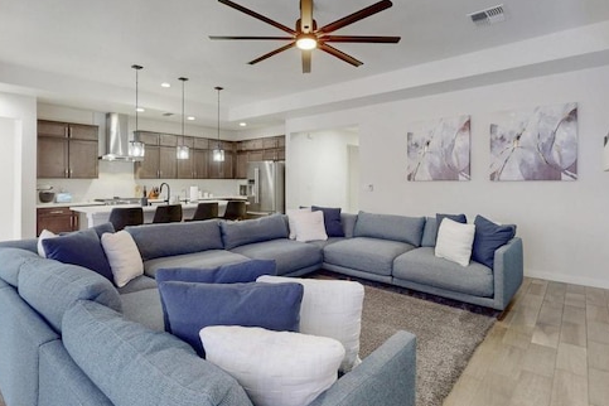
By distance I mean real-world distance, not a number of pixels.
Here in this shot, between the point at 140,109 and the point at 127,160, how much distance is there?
1312mm

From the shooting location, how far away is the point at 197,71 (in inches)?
193

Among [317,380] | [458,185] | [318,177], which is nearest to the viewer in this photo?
[317,380]

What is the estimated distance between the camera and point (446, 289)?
353 centimetres

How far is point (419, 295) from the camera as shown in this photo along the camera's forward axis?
12.4 feet

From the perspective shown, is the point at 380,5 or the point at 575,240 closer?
the point at 380,5

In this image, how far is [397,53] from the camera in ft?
14.1

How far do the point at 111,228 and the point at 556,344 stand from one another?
3655 mm

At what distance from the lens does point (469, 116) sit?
4.88 m

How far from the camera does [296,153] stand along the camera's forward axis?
7.33 m

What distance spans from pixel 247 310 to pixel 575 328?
3.11 metres

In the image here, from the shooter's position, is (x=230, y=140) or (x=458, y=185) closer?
(x=458, y=185)

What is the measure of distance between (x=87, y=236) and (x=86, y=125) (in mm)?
4543

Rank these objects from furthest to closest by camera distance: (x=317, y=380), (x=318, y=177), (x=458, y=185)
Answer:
(x=318, y=177), (x=458, y=185), (x=317, y=380)

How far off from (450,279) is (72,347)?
3.11 metres

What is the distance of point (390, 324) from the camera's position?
3052mm

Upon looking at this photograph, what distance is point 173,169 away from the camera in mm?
7514

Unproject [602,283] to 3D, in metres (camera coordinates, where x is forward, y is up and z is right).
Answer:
(4.19, -0.87, 3.31)

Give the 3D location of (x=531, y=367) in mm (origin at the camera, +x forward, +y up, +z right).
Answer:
(2472, -1063, 1475)

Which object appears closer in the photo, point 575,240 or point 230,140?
point 575,240

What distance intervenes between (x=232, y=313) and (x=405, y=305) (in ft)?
8.65

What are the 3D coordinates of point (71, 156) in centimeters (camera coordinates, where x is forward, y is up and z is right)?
(601, 81, -406)

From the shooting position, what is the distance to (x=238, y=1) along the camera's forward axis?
3.09m
